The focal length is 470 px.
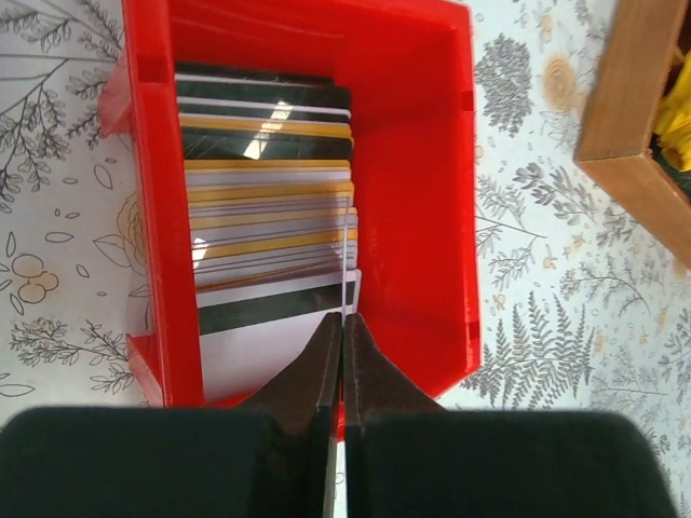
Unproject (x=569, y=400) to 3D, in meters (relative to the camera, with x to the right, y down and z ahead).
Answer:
(0.181, 0.115, 0.369)

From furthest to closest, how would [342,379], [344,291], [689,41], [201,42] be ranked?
[689,41] → [344,291] → [201,42] → [342,379]

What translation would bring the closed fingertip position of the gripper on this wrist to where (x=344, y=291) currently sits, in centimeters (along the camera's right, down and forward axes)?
(0.0, -0.5, 7.0)

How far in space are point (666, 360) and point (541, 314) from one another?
0.755 ft

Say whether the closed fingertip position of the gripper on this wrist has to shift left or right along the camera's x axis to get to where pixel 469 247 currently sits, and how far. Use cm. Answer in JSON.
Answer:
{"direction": "right", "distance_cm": 4.8}

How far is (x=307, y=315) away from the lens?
21.0 cm

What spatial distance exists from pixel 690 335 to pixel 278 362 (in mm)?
493

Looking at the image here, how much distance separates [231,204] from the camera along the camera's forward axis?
0.186 meters

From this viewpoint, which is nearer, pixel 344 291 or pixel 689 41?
pixel 344 291

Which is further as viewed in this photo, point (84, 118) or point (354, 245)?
point (354, 245)

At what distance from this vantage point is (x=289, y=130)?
0.647ft

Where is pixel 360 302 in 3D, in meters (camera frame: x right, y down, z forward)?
(0.007, 0.022, 0.233)

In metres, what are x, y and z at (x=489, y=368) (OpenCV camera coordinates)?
(0.097, 0.074, 0.311)

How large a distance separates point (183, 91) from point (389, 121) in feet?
0.277

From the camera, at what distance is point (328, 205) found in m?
0.211

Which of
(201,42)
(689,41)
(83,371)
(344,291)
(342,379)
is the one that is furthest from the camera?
(689,41)

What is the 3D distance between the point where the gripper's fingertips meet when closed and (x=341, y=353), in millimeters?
41

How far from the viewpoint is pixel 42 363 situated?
172 mm

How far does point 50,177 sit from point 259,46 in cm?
9.0

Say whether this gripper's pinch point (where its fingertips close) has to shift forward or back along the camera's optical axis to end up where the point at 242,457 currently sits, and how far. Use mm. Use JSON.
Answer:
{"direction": "back", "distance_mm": 117}

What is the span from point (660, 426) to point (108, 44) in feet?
1.860

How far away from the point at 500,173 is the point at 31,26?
25.4 centimetres

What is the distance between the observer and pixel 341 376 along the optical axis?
0.100 metres

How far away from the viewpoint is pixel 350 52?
0.177 meters

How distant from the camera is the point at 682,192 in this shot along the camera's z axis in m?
0.354

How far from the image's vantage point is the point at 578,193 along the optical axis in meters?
0.352

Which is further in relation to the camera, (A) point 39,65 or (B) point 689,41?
(B) point 689,41
